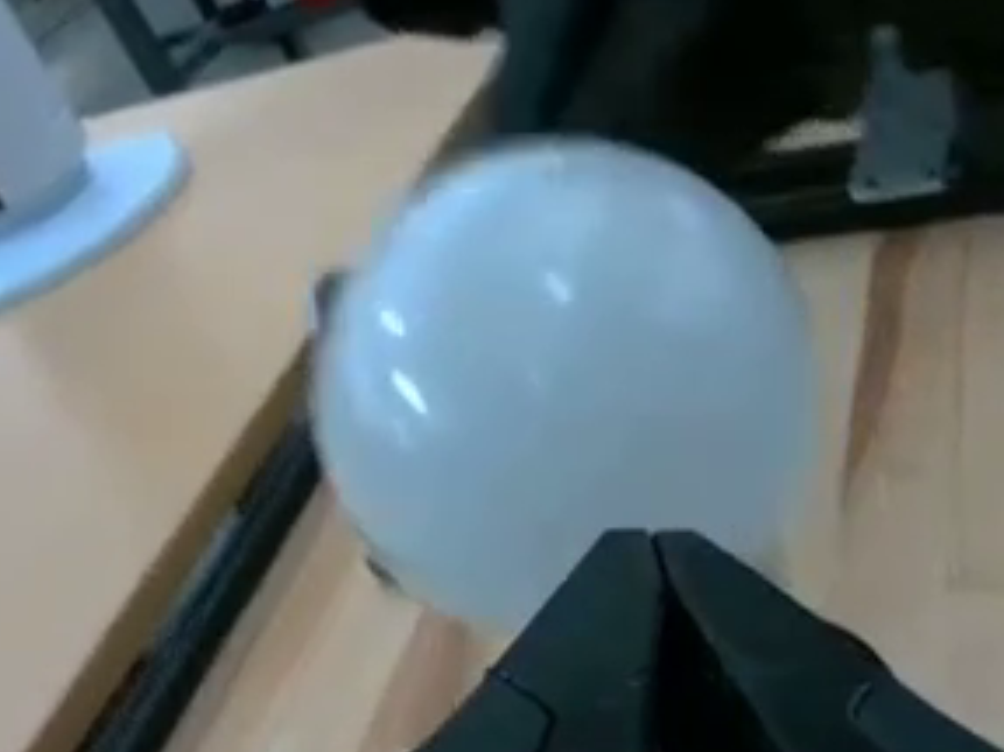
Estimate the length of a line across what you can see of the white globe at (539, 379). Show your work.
Real size ≈ 5.8 cm
Edge pixels: (315, 439), (802, 309)
Apparent size = √((802 - 315)² + (439 - 309)²) = 504 px
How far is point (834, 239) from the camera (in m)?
0.631
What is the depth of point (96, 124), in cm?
135.1
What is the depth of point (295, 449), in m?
0.641
